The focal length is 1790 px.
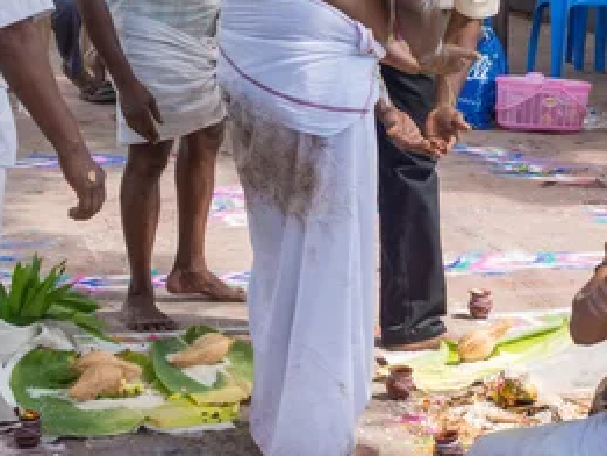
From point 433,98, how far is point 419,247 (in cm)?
52

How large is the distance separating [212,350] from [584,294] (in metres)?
1.70

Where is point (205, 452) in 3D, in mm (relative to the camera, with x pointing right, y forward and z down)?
(-280, 5232, 648)

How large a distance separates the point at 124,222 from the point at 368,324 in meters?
1.68

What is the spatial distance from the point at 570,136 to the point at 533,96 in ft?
1.03

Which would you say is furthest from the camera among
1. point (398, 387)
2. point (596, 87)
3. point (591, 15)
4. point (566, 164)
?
point (591, 15)

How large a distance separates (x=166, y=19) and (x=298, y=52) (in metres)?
1.49

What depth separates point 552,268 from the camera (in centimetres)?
730

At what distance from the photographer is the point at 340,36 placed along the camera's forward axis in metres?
4.81

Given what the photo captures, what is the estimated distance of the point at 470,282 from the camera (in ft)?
23.2

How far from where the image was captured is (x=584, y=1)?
12.0m

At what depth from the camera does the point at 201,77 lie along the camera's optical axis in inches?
246

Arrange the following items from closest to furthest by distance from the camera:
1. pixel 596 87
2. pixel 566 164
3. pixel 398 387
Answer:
pixel 398 387, pixel 566 164, pixel 596 87

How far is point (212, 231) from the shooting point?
787 cm

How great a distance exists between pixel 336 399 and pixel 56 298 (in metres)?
1.74

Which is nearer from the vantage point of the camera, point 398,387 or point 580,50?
point 398,387

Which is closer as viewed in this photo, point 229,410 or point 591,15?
point 229,410

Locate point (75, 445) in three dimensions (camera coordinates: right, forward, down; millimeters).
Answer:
(-656, 5272, 629)

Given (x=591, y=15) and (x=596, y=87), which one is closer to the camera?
(x=596, y=87)

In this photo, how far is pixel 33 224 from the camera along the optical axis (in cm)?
794

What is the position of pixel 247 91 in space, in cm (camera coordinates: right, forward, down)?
(-15, 490, -37)

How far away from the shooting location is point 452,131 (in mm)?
5901

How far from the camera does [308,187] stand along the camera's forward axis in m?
4.81
